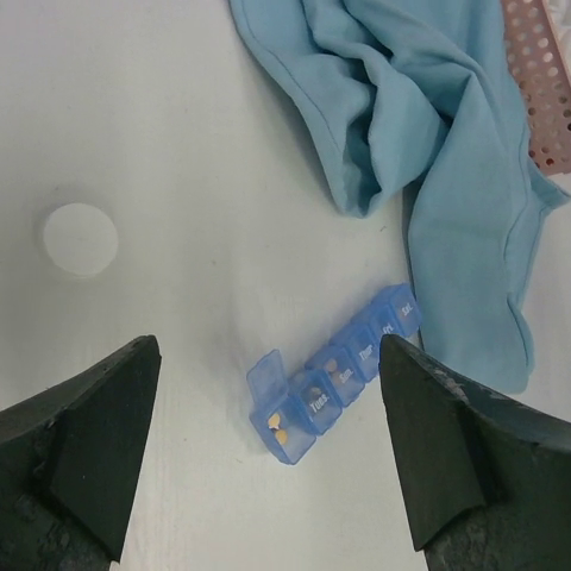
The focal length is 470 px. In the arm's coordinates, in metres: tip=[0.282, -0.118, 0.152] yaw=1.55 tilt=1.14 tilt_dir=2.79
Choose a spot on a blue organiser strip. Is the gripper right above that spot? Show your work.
Blue organiser strip: pixel (296, 409)
Where the gripper would land: (127, 350)
Error right in the image ≈ 0.107 m
Error up in the image ≈ -0.038 m
Image right, in the arm's axes = (cos(yaw), sin(yaw)) = (cos(1.55), sin(1.55)) = (0.021, 1.000)
Image up, in the arm's axes = (-sin(yaw), cos(yaw)) = (-1.000, 0.021)
Move = error right · image right + error up · image up = 0.107 · (0.021, 1.000) + (-0.038) · (-1.000, 0.021) = (0.040, 0.106) m
Goal = tip + move = (0.282, -0.118) + (0.040, 0.106) = (0.322, -0.012) m
Distance to move = √(0.040² + 0.106²) = 0.113 m
Lined up (within 0.02 m)? 0.113 ≥ 0.02, so no
